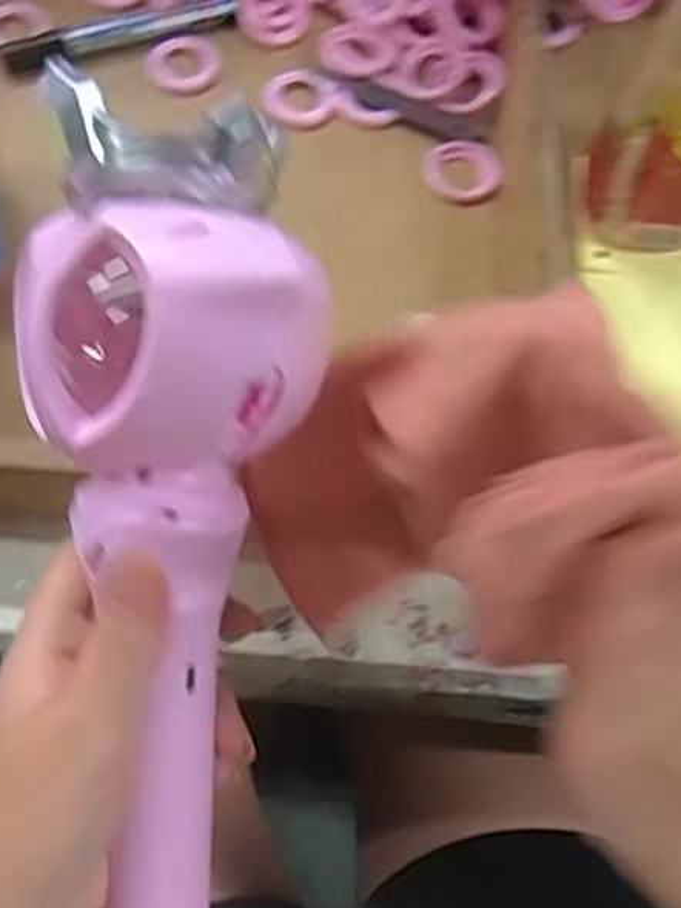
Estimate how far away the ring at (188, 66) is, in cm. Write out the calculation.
Endpoints: (145, 66), (222, 66)
True size: about 4.2 cm
Apparent size = 222 - 145 = 77 px
Focal length: about 920 px
Depth = focal length * true size / apparent size = 920 * 4.2 / 77 = 50.2 cm
